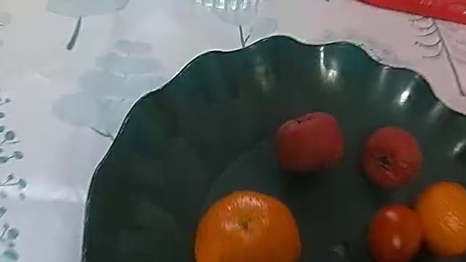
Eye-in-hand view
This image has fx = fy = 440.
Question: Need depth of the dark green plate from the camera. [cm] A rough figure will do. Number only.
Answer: 23

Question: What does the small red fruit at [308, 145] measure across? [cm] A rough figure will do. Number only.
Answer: 3

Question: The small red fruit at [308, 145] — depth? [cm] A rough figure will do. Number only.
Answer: 21

